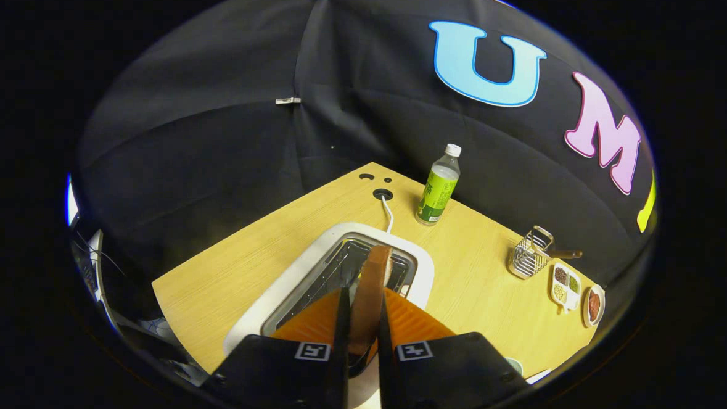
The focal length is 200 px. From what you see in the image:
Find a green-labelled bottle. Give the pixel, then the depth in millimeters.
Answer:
[438,187], 418 millimeters

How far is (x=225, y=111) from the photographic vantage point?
486mm

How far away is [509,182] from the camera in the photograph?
1.580 ft

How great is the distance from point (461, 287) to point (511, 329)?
16.5cm

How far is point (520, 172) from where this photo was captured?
44.5cm

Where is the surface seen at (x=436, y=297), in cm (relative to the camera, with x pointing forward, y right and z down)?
(31.4, 13.2, 19.1)

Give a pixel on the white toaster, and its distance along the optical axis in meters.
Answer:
(301, 271), 0.156 meters

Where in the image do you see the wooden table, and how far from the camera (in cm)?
(230,271), 30.4 cm

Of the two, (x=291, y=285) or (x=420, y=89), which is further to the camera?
(x=420, y=89)

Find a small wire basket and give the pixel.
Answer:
(529,257)

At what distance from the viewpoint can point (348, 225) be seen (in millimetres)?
218

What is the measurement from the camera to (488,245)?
17.16 inches

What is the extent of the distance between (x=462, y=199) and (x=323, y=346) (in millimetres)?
652

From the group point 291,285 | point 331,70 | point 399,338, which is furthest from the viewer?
point 331,70

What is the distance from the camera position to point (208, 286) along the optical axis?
261 mm

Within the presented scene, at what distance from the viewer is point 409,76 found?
0.490 meters

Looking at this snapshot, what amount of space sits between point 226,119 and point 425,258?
722 mm

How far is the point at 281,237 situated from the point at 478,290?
16.85 inches

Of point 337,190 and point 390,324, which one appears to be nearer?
point 390,324

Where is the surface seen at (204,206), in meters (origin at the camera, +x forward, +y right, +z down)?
(0.569, -0.579, 0.001)

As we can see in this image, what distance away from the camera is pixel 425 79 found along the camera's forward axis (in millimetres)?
471
